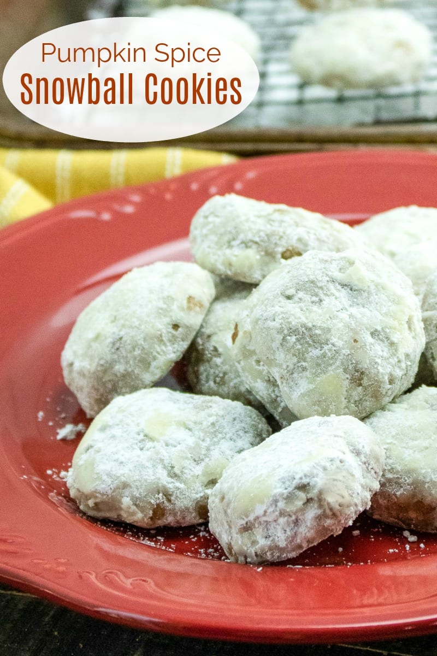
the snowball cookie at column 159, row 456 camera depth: 270 millimetres
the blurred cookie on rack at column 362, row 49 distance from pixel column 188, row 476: 242 millimetres
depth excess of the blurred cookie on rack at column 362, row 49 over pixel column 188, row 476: 190 millimetres
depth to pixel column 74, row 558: 255 millimetres
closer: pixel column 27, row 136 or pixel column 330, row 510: pixel column 330, row 510
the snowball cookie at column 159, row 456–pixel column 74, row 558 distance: 30 millimetres
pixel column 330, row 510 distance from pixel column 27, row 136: 247 millimetres
